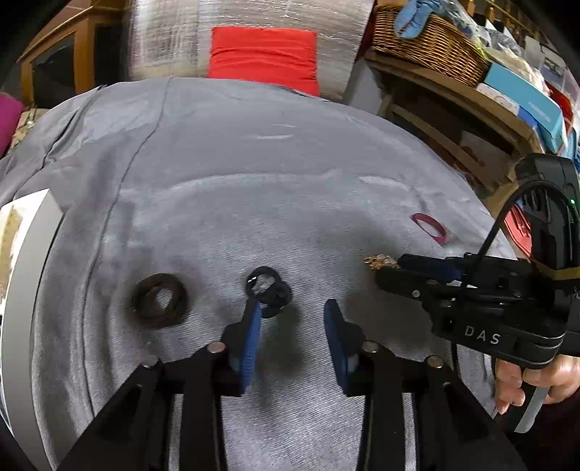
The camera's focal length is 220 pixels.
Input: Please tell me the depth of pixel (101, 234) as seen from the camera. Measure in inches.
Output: 6.3 in
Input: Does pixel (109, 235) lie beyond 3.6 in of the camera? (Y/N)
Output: Y
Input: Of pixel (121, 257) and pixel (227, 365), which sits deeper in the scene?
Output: pixel (121, 257)
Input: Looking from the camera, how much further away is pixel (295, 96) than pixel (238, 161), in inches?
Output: 10.2 in
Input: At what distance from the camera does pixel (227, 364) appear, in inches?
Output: 2.8 in
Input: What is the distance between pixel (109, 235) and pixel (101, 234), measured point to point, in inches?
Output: 0.4 in
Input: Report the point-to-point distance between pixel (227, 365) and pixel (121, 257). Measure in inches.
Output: 6.1 in
